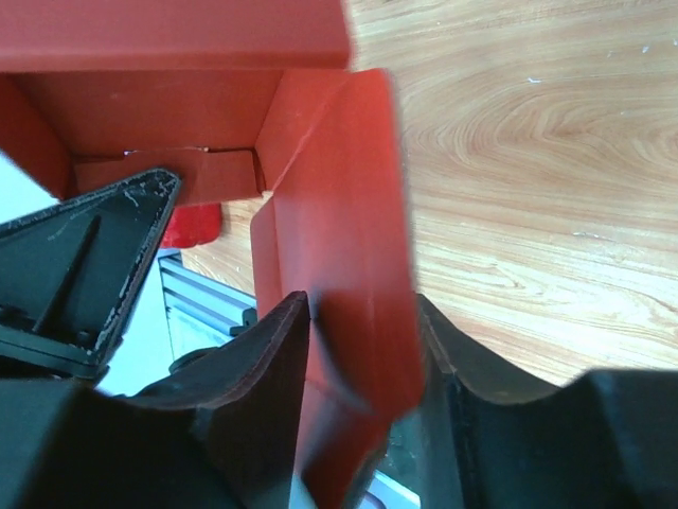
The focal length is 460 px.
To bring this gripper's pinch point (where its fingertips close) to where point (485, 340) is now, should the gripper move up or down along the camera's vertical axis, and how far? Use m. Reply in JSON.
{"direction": "down", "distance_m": 0.040}

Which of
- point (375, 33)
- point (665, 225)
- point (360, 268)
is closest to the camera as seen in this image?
point (360, 268)

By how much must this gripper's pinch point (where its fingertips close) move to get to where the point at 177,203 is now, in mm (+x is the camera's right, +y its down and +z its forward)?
(-69, -39, 49)

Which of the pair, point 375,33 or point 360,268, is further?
point 375,33

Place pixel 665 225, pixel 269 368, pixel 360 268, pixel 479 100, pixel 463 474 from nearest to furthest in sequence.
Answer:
pixel 463 474, pixel 269 368, pixel 360 268, pixel 665 225, pixel 479 100

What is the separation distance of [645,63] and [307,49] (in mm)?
191

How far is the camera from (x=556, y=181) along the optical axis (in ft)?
0.801

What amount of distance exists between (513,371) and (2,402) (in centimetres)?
7.6

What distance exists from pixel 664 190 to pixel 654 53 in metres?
0.063

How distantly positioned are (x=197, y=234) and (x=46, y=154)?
315 mm

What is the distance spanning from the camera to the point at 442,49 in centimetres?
27.4

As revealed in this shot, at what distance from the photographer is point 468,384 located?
0.074m

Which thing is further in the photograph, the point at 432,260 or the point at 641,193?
the point at 432,260

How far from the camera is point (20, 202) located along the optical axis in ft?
1.670

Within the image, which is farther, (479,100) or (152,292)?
(152,292)

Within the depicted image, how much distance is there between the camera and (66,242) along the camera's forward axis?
0.178 m

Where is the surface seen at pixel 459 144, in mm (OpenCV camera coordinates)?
(75, -68, 281)

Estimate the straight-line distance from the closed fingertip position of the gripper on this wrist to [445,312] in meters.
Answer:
0.185

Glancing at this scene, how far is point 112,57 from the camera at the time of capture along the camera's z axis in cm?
8.3

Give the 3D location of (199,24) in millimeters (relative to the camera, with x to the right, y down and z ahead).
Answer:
(-26, -43, 86)

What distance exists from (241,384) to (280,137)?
11.2 cm

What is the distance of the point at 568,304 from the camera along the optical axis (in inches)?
10.02

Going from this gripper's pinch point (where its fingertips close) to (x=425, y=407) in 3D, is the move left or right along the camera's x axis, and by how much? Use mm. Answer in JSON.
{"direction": "right", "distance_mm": 19}

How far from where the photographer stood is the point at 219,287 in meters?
0.534

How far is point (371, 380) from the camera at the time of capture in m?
0.110

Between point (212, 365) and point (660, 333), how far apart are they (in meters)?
0.233

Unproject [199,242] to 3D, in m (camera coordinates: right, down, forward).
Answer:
(-0.145, -0.013, 0.482)
